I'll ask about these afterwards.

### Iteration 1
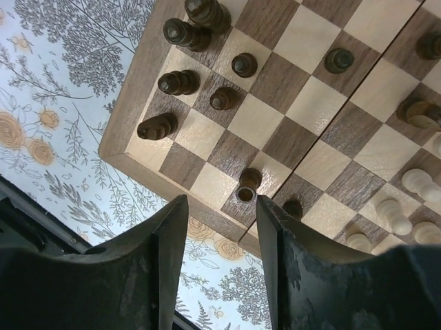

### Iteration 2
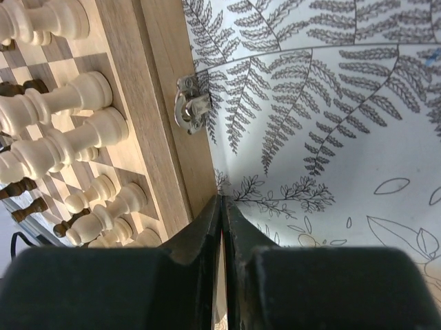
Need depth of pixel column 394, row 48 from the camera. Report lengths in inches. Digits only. 3.0
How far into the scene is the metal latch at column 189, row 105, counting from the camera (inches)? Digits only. 4.6
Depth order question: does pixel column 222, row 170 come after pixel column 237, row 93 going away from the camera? Yes
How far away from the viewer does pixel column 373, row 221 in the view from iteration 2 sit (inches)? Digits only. 4.1
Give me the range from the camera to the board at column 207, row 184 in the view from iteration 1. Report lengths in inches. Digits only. 8.6
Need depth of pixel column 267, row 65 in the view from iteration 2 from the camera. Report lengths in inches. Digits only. 4.0
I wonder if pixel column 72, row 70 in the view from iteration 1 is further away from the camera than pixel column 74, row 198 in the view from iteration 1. No
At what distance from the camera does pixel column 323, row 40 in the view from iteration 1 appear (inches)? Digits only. 6.6
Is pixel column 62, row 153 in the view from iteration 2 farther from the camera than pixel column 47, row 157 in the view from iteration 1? No
